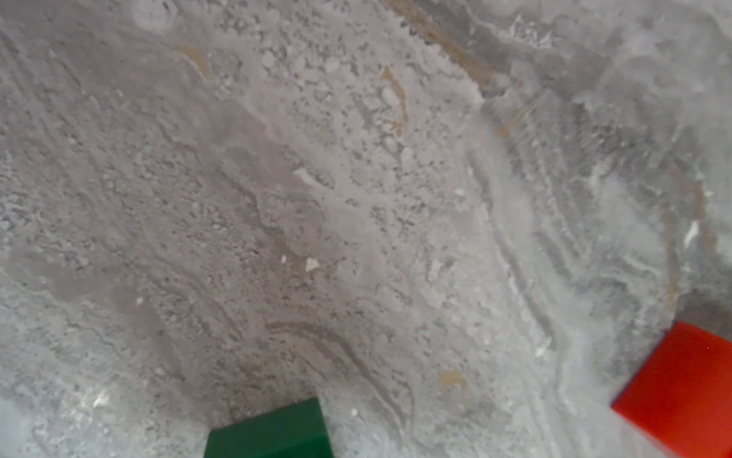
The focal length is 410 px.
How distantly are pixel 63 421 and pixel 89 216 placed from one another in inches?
2.00

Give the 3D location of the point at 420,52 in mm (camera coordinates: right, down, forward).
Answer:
(13, -42, 112)

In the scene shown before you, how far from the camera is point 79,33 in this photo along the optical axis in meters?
0.091

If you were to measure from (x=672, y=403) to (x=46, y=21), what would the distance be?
0.608 ft

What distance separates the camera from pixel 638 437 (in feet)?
0.448

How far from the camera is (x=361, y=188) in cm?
11.0

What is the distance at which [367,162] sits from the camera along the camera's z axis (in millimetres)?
110

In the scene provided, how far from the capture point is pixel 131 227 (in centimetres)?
9.7

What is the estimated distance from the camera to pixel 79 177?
0.306ft

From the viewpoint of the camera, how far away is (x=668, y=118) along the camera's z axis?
0.130 meters

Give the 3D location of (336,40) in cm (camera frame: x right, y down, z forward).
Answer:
(-0.8, -4.4, 10.6)

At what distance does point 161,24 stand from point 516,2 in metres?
0.089

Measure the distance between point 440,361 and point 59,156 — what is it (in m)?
0.111

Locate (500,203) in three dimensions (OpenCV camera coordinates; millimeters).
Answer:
(35, -6, 120)

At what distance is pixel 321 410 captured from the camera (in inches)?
4.11

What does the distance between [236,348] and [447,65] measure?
8.8 cm

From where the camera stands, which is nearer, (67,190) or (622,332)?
(67,190)

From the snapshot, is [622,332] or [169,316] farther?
[622,332]

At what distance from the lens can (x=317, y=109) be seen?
106mm

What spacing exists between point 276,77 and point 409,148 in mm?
38
